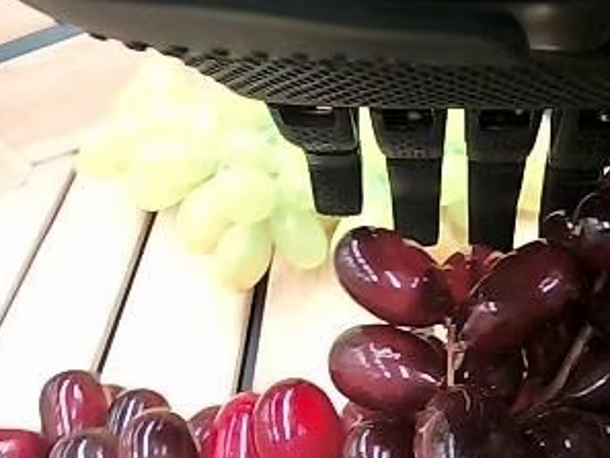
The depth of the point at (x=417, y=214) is 152 mm.
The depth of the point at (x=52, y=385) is 202 mm.
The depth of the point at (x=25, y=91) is 415 mm.
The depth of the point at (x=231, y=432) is 160 mm.
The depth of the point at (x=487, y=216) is 143 mm.
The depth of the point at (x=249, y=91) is 87 mm.
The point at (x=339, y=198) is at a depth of 156 mm.
